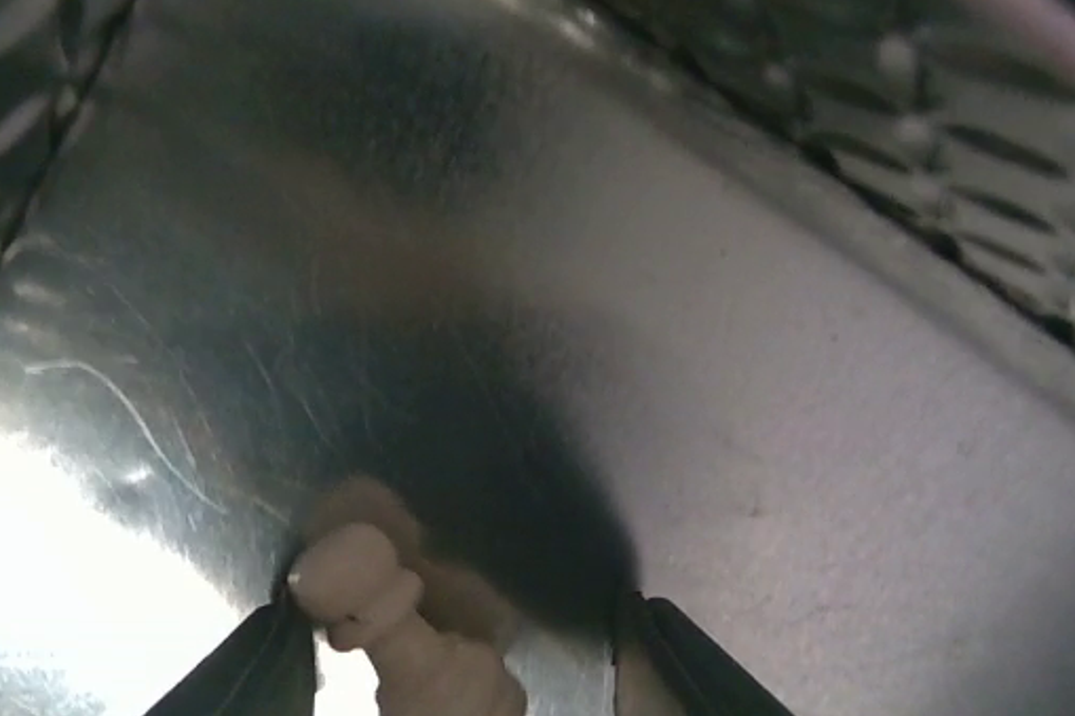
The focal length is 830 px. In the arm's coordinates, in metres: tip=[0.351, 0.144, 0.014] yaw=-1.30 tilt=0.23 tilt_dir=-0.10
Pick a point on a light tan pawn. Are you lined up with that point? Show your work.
Light tan pawn: at (453, 702)
Spot straight below the gripper: (465, 643)
Gap right in the image ≈ -0.002 m
Gap up in the image ≈ -0.003 m
Image right, in the arm's axes = (cos(yaw), sin(yaw)) = (cos(-1.30), sin(-1.30)) = (0.267, -0.964)
Image up, in the arm's axes = (-sin(yaw), cos(yaw)) = (0.964, 0.267)
Move = gap right × image right + gap up × image up = -0.002 × (0.267, -0.964) + (-0.003) × (0.964, 0.267) = (-0.003, 0.001) m
Goal = tip + move = (0.351, 0.144) + (-0.003, 0.001) = (0.348, 0.145) m
Length of the move = √((-0.003)² + 0.001²) = 0.003 m
Lined up (within 0.02 m)? 0.003 < 0.02, so yes
